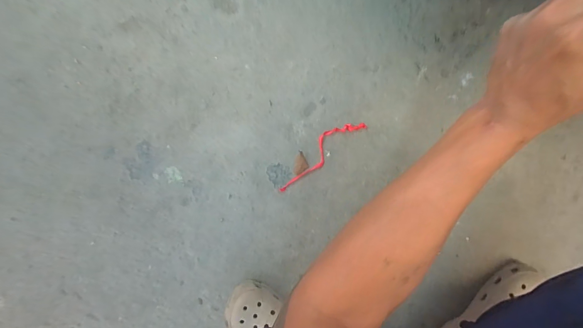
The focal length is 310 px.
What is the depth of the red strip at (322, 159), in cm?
60.6
